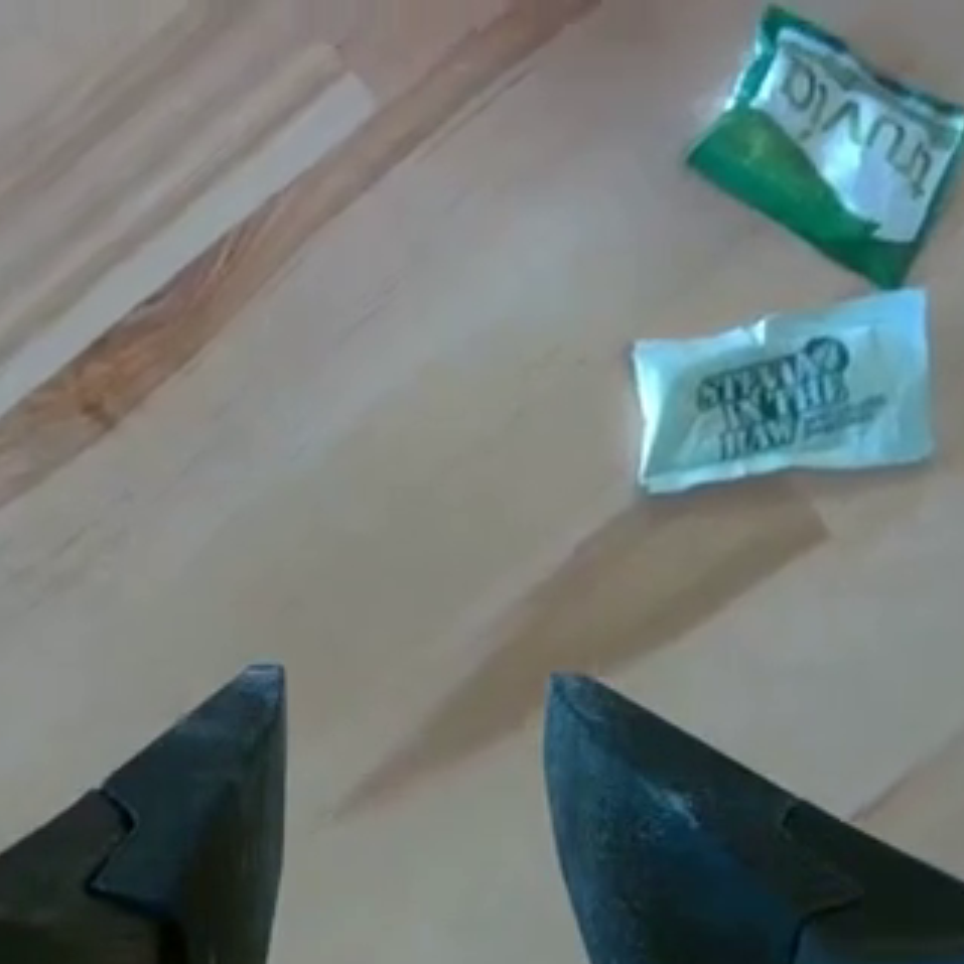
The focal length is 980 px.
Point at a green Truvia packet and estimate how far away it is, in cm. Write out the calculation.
Location: (832, 146)
Opposite edges: (735, 91), (939, 208)
Apparent size = √((939 − 735)² + (208 − 91)²) = 235 px
Real size ≈ 4.9 cm
Depth = focal length × real size / apparent size = 980 × 4.9 / 235 = 20.4 cm
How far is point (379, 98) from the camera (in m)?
0.194
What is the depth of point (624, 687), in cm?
20.1
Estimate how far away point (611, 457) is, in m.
0.199
